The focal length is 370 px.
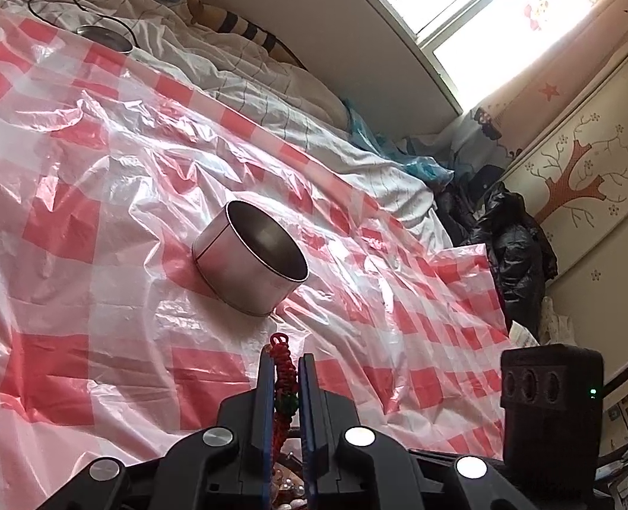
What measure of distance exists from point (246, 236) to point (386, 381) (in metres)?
0.221

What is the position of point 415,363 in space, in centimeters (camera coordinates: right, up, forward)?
(13.8, -14.4, 46.6)

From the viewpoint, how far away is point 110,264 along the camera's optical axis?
218 millimetres

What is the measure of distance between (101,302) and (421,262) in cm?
78.9

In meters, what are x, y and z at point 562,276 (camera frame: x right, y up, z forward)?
(1.192, -0.087, 1.456)

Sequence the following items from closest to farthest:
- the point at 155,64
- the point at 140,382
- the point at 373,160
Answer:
the point at 140,382 < the point at 155,64 < the point at 373,160

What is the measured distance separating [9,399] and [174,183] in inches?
10.05

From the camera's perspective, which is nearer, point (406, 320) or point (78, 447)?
point (78, 447)

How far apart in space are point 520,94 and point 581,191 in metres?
0.631

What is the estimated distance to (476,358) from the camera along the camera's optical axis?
0.697 meters

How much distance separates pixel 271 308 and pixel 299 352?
47 millimetres

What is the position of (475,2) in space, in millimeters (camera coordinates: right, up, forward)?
(688, 1041, 1137)

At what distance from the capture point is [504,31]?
4.015 ft

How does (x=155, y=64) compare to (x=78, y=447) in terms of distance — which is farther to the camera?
(x=155, y=64)

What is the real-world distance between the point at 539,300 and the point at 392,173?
649 millimetres

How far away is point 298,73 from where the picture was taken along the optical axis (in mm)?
989

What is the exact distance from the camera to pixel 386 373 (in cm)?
39.8

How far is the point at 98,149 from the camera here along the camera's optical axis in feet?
0.861

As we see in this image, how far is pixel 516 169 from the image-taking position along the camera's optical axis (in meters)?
1.777

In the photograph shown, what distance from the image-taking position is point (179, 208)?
1.061ft

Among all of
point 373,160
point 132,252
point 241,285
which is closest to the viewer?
point 132,252

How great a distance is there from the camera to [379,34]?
107.8 cm

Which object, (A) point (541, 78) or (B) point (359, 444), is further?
(A) point (541, 78)
